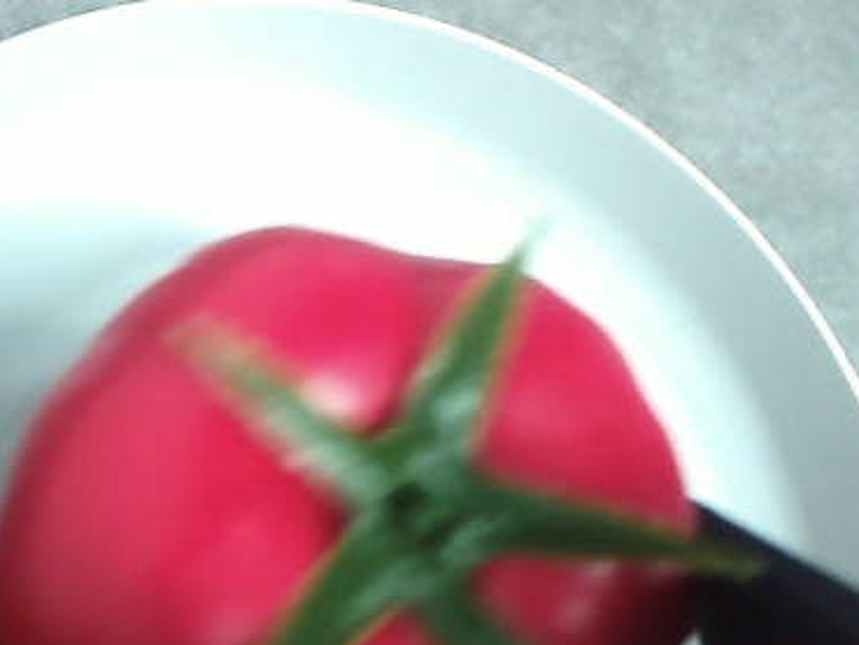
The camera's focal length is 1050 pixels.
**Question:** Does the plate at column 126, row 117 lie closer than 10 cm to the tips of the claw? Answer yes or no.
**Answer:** yes

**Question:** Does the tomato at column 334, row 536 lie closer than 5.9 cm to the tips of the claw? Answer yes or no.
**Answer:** yes

